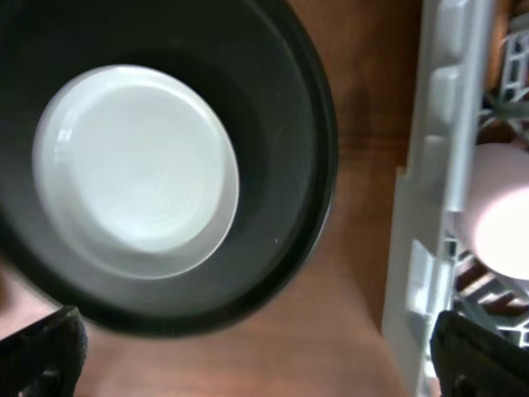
the move, not forward, that aims the claw at the shallow black tray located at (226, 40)?
Options: right 26mm / up 63mm | left 26mm / up 63mm | left 26mm / down 63mm | right 26mm / down 63mm
left 26mm / up 63mm
If the end effector travels 100mm straight along where it's pointed, does it stop short of the shallow black tray?
Options: No | Yes
Yes
